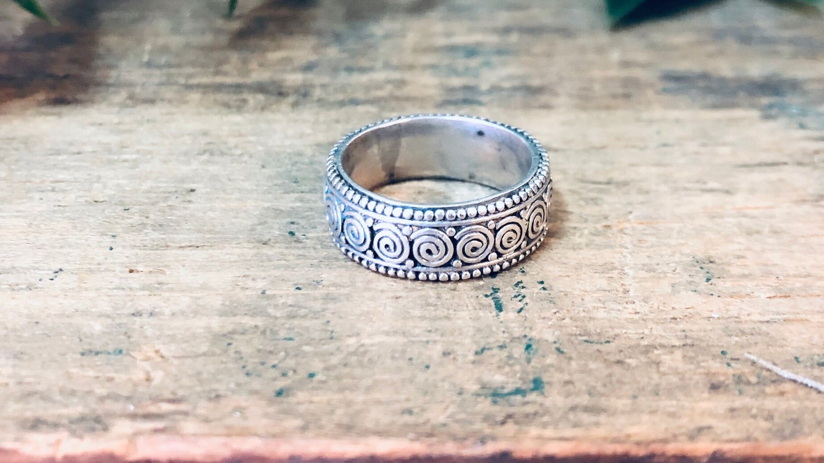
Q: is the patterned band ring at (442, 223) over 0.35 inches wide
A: yep
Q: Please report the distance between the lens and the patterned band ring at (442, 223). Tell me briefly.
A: The camera sees the patterned band ring at (442, 223) at a depth of 4.3 inches.
